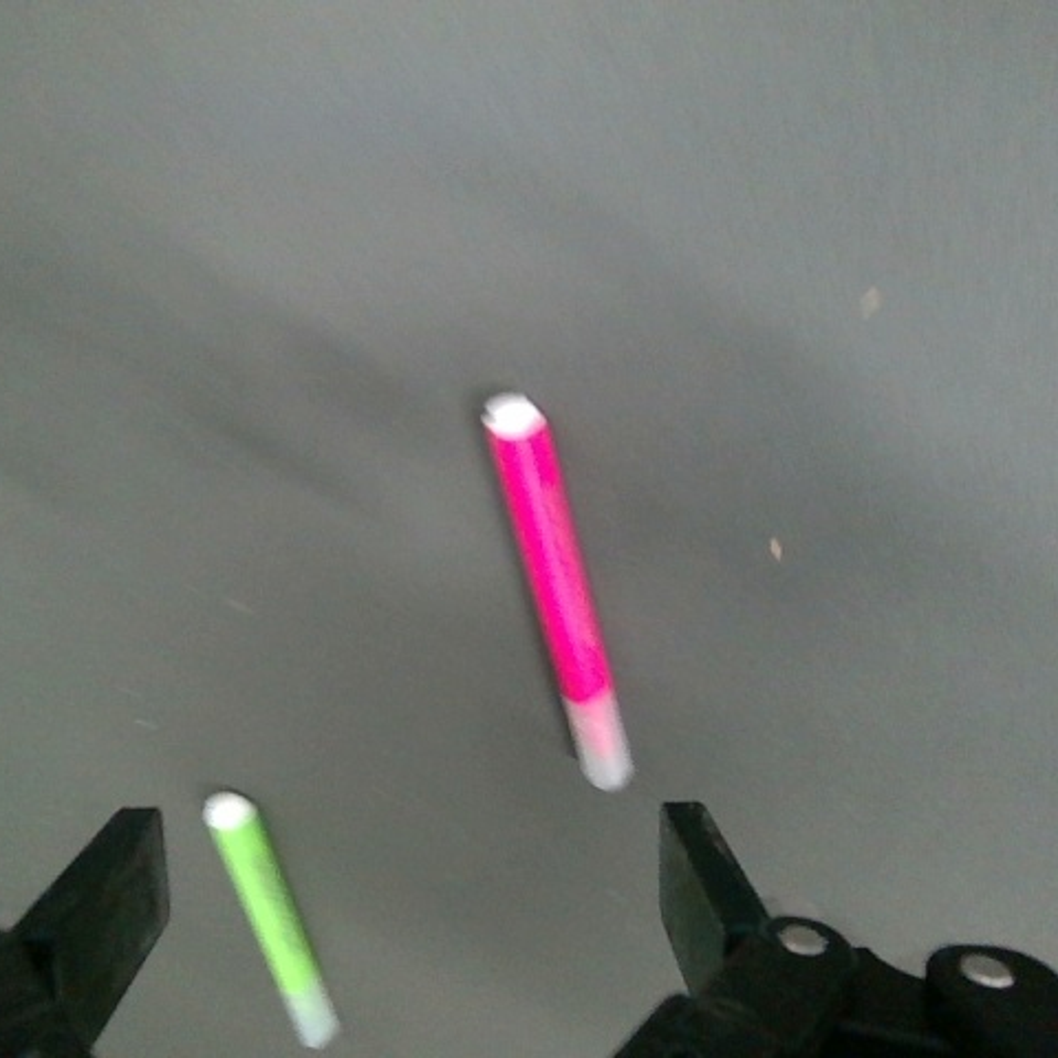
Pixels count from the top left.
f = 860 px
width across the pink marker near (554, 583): 1.6 centimeters
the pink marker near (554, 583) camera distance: 24.7 centimeters
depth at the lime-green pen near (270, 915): 33.1 centimeters
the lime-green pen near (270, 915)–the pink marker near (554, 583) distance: 18.9 centimeters
